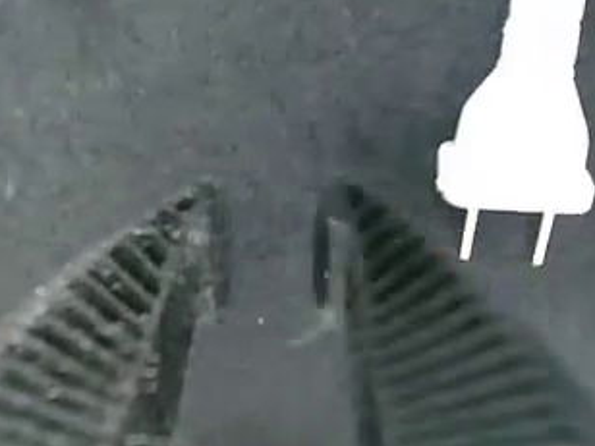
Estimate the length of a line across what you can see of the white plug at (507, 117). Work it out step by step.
Actual size: about 2.0 cm
Endpoints: (460, 117), (584, 117)
Size in pixels = 584 - 460 = 124 px
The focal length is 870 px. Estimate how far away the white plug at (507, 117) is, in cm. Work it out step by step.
Depth = focal length * actual size / size in pixels = 870 * 2.0 / 124 = 14.0 cm
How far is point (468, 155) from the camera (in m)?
0.146
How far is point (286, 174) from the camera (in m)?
0.151
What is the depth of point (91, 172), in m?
0.152
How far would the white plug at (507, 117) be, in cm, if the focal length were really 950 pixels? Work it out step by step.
Depth = focal length * actual size / size in pixels = 950 * 2.0 / 124 = 15.3 cm
